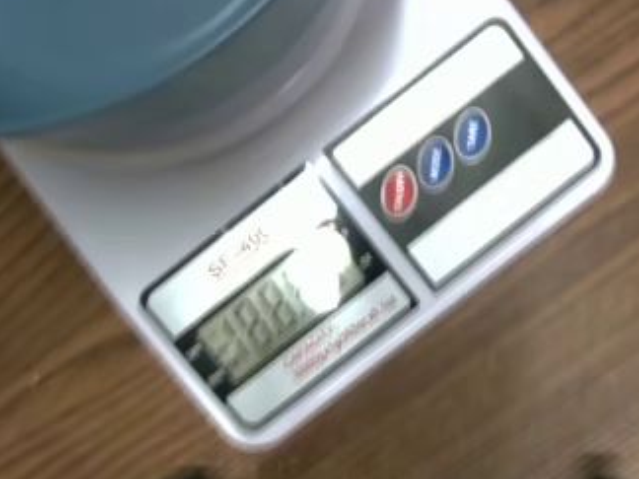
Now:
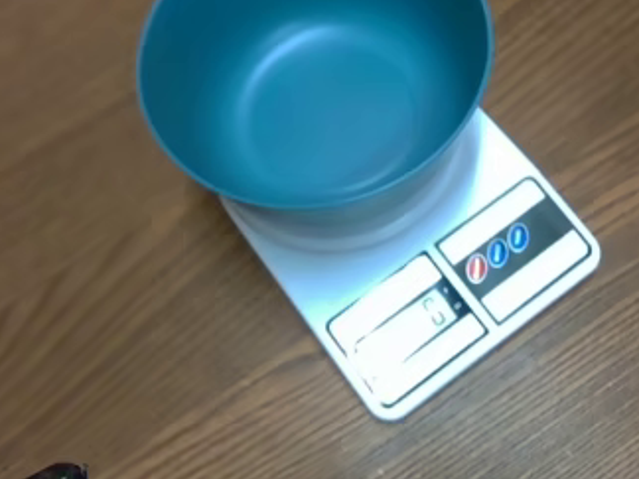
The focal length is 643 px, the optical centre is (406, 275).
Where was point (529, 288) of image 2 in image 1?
[489, 226]
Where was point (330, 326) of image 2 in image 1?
[149, 299]
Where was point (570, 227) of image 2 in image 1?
[565, 113]
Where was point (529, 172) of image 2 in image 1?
[496, 9]
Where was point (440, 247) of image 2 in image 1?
[335, 155]
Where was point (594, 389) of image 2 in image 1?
[588, 384]
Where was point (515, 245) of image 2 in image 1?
[467, 149]
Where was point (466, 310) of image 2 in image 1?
[380, 267]
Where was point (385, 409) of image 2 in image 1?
[247, 429]
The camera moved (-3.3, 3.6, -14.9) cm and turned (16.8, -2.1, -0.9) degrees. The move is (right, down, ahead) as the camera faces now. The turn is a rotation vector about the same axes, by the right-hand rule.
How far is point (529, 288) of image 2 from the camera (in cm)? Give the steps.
Match in image 1: (489, 226)
Lens distortion: small
With the camera's turn undone = (489, 226) rotated by (-16.8, 2.1, 0.9) degrees = (515, 419)
Shift in y = 419 - 288 = 131 px
Pixels from centre = 419 - 275 = 144 px
Depth = (focal length × move down - pixels from centre × move ahead) / shift = (643 × 3.6 - 144 × (-14.9)) / 131 = (2314.8 - (-2145.6)) / 131 = 4460.4 / 131 = 34.0 cm
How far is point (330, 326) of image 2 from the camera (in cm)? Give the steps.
Match in image 1: (149, 299)
Lens distortion: small
With the camera's turn undone = (149, 299) rotated by (-16.8, 2.1, 0.9) degrees = (161, 490)
Shift in x = 161 - 330 = -169 px
Pixels from centre = 161 - 406 = -245 px
Depth = (focal length × move right - pixels from centre × move ahead) / shift = (643 × (-3.3) - (-245) × (-14.9)) / (-169) = (-2121.9 - 3650.5) / (-169) = -5772.4 / (-169) = 34.2 cm
